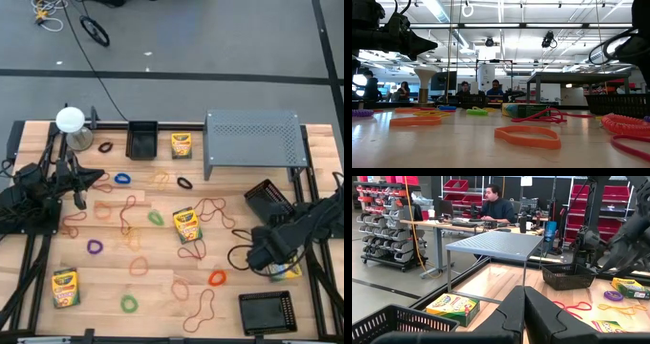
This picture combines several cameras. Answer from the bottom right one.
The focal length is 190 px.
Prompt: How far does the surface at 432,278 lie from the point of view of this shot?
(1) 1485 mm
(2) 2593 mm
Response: 2

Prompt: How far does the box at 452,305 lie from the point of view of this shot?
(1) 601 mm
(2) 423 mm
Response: 2

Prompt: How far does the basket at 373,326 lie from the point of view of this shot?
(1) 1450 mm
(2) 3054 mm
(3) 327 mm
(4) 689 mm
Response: 3

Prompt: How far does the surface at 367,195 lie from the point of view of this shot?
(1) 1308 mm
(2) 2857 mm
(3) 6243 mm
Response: 2

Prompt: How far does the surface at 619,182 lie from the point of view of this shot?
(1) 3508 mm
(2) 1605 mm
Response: 1

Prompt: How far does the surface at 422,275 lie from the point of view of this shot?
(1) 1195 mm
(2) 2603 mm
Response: 2

